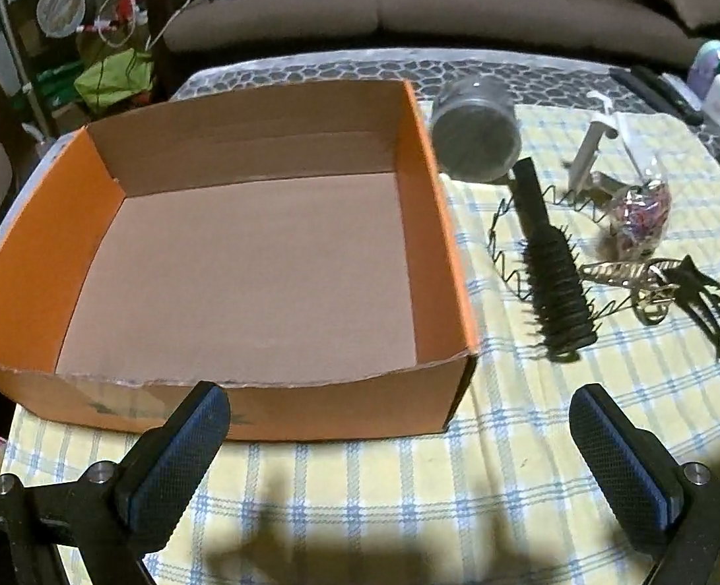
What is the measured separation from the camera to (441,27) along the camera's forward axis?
889 mm

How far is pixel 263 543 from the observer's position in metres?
0.18

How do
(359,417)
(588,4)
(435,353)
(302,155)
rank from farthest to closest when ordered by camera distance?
(588,4)
(302,155)
(435,353)
(359,417)

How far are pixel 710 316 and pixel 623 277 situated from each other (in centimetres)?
9.0

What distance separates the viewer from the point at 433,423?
201 mm

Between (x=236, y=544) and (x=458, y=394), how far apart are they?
5.71 inches

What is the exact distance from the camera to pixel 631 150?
10.23 inches

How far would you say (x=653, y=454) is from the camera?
66mm

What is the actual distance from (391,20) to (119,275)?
3.112 feet

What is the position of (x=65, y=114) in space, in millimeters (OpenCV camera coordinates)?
(-1125, -630, 1115)

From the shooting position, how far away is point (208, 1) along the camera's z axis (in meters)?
0.88

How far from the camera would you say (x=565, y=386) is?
227 mm

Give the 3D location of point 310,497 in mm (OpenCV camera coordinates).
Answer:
(-29, 111, 199)

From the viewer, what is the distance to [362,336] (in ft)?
0.84

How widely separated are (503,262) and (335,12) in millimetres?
913

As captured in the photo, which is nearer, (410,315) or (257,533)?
(257,533)

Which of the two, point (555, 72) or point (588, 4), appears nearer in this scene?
point (555, 72)

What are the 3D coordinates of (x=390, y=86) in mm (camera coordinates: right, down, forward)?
(21, -161, 289)

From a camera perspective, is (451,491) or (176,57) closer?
(451,491)

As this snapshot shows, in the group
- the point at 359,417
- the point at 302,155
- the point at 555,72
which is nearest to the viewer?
the point at 359,417

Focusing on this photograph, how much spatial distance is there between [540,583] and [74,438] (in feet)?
0.98

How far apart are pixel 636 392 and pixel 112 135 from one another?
1.529 feet

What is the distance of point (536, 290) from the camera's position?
0.27m
